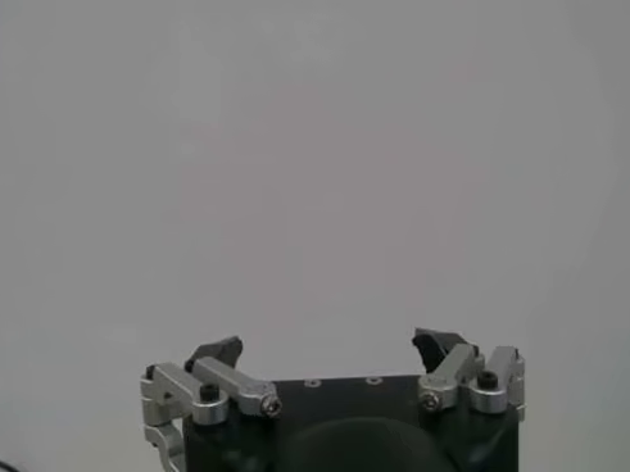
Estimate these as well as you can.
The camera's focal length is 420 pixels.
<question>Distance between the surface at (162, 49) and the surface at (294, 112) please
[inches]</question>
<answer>7.0</answer>
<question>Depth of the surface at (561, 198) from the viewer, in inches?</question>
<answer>16.9</answer>
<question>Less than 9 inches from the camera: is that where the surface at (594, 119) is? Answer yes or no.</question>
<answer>No</answer>
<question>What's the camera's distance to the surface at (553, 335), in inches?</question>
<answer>17.3</answer>
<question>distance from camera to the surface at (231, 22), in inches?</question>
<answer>18.7</answer>
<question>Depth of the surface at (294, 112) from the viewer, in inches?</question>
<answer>18.5</answer>
